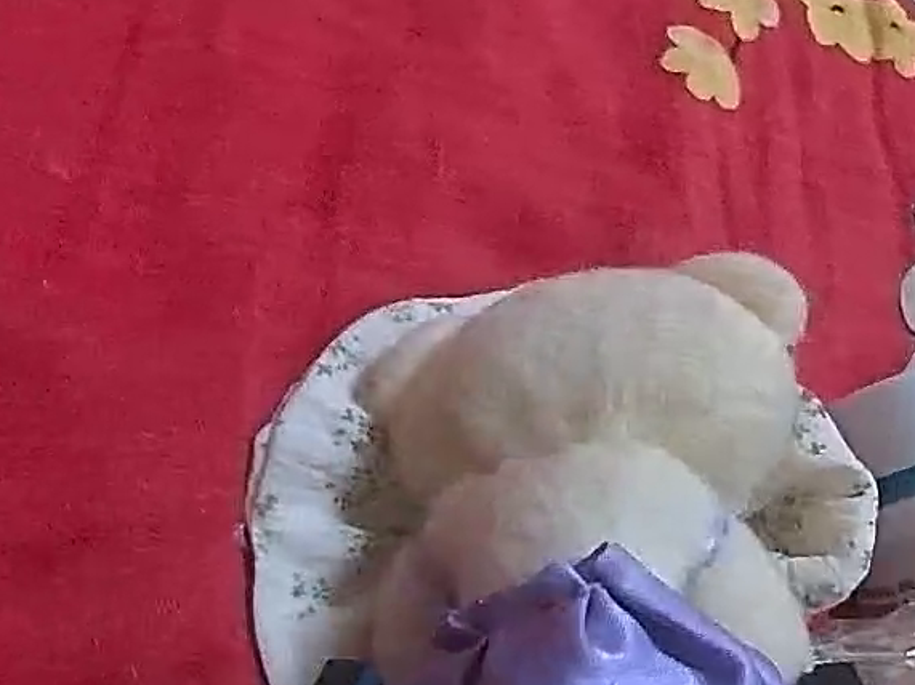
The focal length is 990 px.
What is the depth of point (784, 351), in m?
0.128
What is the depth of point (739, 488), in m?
0.123
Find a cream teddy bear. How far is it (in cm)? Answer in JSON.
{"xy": [585, 412], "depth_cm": 11.9}
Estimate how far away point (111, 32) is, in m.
0.155
